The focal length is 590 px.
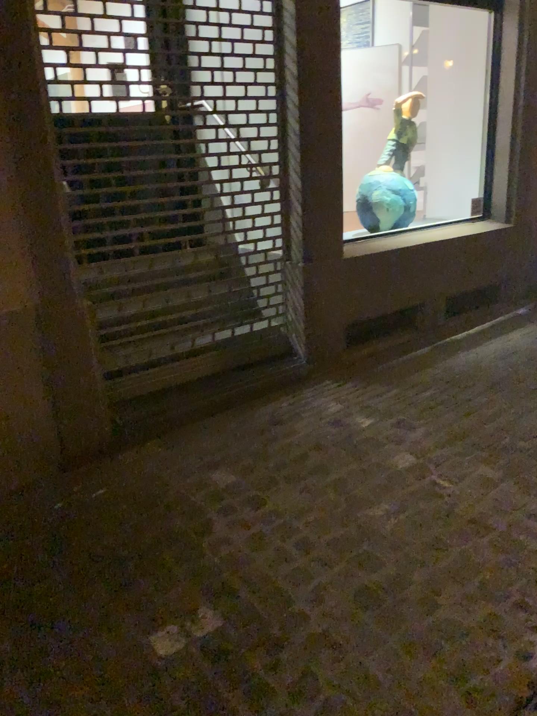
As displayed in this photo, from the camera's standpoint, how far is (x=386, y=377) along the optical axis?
321cm

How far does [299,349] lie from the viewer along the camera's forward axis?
3262 millimetres

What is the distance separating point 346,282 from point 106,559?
196 centimetres

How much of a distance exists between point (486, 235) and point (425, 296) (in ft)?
2.21

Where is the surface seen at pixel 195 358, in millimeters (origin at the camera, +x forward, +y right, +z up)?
(3055, -368, -41)

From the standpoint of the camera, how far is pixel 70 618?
178 centimetres

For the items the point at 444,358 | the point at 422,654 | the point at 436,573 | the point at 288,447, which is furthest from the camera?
the point at 444,358

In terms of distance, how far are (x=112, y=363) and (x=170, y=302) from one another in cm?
41

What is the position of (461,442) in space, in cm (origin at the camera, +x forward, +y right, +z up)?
(256, 84, -40)

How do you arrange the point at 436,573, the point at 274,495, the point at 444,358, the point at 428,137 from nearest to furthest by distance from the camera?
the point at 436,573 < the point at 274,495 < the point at 444,358 < the point at 428,137

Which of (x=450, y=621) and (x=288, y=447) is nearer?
(x=450, y=621)

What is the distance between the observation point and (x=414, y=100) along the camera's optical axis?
391 centimetres

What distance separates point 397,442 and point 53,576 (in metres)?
1.47

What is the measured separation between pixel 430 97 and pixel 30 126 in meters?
3.11

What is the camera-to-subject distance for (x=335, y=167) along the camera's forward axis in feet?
9.92

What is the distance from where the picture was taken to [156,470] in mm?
2525

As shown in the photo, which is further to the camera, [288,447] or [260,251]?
[260,251]

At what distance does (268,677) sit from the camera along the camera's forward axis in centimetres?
155

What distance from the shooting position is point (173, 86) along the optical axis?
2662 mm

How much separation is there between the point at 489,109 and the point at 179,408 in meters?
2.85

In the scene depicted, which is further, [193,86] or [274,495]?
[193,86]

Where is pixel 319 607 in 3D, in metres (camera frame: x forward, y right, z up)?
(1.77, 0.15, -0.76)

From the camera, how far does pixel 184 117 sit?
272cm
